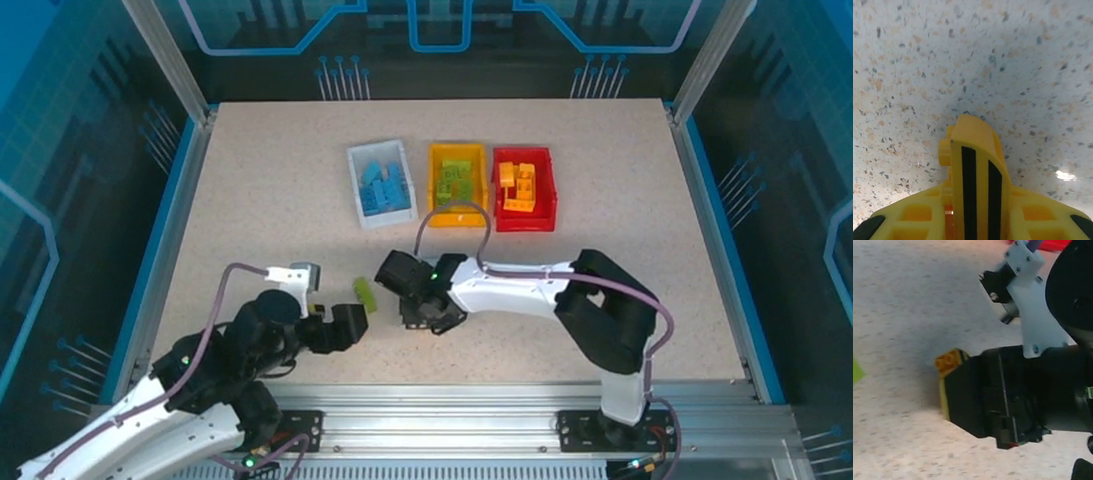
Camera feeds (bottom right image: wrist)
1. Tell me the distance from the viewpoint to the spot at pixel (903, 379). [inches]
It's about 11 inches away.
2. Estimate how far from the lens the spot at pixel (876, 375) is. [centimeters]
Maybe 27 centimeters.
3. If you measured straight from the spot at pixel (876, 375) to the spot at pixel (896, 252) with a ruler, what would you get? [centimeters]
Close to 14 centimeters.
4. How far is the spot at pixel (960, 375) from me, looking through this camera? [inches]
Somewhere near 9 inches.
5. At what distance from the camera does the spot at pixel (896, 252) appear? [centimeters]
Its depth is about 33 centimeters.
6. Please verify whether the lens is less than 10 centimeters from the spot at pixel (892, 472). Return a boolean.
False
